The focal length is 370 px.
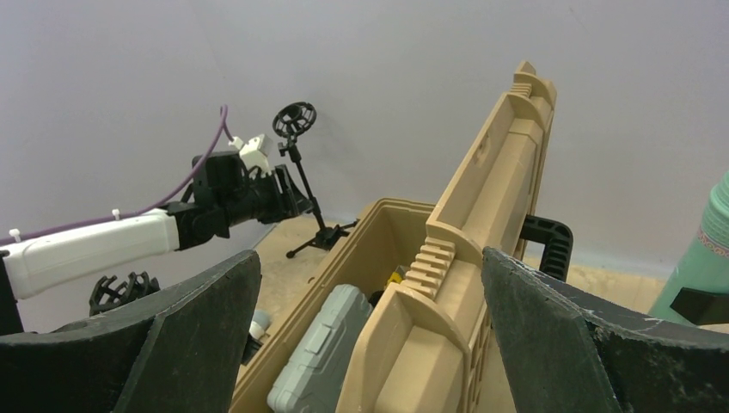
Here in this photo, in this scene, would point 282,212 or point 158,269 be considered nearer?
point 282,212

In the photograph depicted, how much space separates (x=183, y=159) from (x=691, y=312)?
0.900 meters

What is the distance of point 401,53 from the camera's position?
62.8 centimetres

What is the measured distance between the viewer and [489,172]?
30.8 centimetres

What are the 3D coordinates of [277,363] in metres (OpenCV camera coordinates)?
(-0.125, 0.202, 0.495)

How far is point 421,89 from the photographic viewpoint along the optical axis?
0.655 m

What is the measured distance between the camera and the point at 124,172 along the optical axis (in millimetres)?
746

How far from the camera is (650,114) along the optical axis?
0.509 m

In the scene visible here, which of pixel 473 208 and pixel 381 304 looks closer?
pixel 381 304

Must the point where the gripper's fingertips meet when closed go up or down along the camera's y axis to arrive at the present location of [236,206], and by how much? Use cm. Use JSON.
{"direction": "up", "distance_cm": 3.5}

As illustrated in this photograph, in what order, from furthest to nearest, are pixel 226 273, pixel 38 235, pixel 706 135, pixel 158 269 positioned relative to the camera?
pixel 158 269, pixel 706 135, pixel 38 235, pixel 226 273

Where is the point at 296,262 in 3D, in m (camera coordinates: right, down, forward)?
(-0.180, 0.122, 0.895)

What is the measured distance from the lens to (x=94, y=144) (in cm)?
69.9

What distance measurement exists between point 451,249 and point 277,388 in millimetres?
365

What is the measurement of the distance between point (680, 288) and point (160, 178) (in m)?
0.882

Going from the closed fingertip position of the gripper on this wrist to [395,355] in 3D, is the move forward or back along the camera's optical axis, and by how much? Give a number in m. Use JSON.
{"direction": "forward", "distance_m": 0.040}

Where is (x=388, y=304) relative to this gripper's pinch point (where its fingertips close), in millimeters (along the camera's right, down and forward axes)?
(10, 20, 38)

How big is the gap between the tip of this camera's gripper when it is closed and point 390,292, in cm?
4.8

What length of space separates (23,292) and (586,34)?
721 millimetres

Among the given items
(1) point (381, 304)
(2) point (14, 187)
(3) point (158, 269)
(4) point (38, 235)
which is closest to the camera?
(1) point (381, 304)

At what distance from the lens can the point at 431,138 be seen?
713 mm

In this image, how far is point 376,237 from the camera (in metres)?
0.693

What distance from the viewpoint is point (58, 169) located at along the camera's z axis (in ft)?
2.159

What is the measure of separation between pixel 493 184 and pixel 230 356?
23.7 cm

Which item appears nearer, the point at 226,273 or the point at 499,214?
the point at 226,273

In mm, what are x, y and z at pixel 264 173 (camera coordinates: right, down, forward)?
(-191, -69, 666)

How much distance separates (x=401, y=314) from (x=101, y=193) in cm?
75.8
